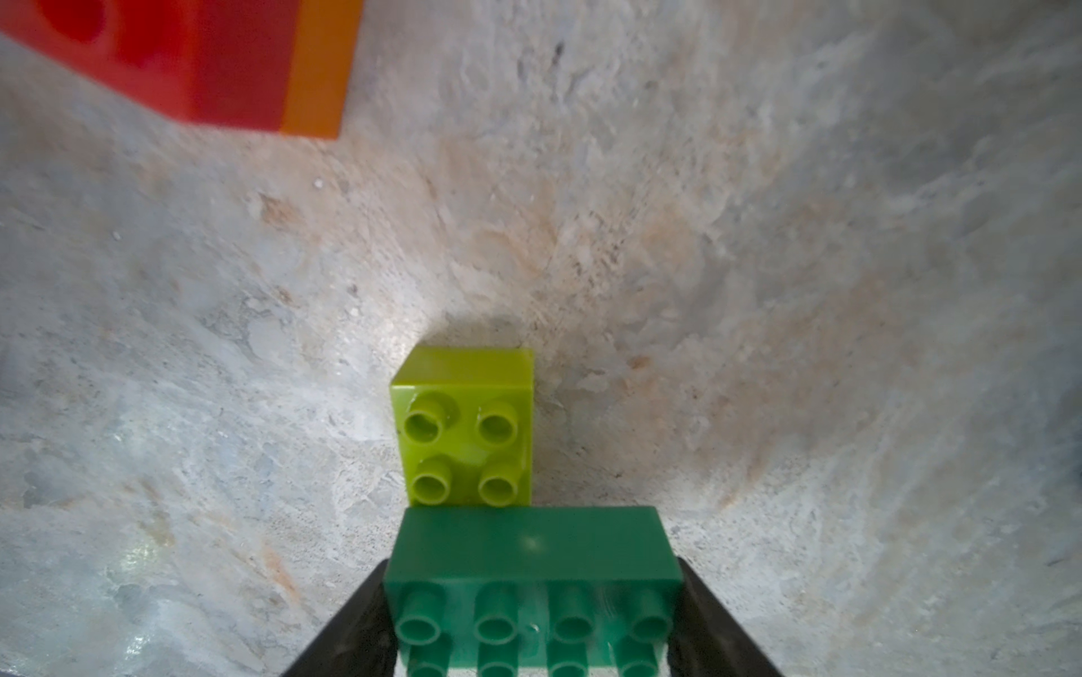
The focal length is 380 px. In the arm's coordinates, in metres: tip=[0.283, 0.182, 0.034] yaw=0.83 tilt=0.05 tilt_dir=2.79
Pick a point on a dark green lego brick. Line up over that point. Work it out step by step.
Dark green lego brick: pixel (529, 586)
Going straight down, the gripper lands at: (526, 575)
Offset right in the image ≈ 0.001 m
Offset up in the image ≈ 0.016 m, ignoring height (the point only appears below the landing spot because of the viewpoint)
Image right, in the arm's axes = (cos(yaw), sin(yaw)) = (cos(0.83), sin(0.83)) = (0.675, 0.738)
Image up, in the arm's axes = (-sin(yaw), cos(yaw)) = (-0.738, 0.675)
Move = offset right * image right + offset up * image up = 0.001 * (0.675, 0.738) + 0.016 * (-0.738, 0.675) = (-0.011, 0.012) m
New position = tip + move = (0.283, 0.182) + (-0.011, 0.012) = (0.272, 0.194) m
Distance to move = sqrt((-0.011)^2 + 0.012^2) = 0.016 m
Lined up already (within 0.02 m)? 0.016 < 0.02, so yes
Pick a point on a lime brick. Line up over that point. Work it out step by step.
Lime brick: pixel (469, 429)
Going straight down, the gripper lands at: (526, 575)
Offset right in the image ≈ -0.013 m
Offset up in the image ≈ 0.038 m
Image right, in the arm's axes = (cos(yaw), sin(yaw)) = (cos(0.83), sin(0.83)) = (0.675, 0.738)
Image up, in the arm's axes = (-sin(yaw), cos(yaw)) = (-0.738, 0.675)
Move = offset right * image right + offset up * image up = -0.013 * (0.675, 0.738) + 0.038 * (-0.738, 0.675) = (-0.037, 0.016) m
New position = tip + move = (0.283, 0.182) + (-0.037, 0.016) = (0.246, 0.198) m
Distance to move = sqrt((-0.037)^2 + 0.016^2) = 0.040 m
Lined up already (within 0.02 m)? 0.040 >= 0.02, so no
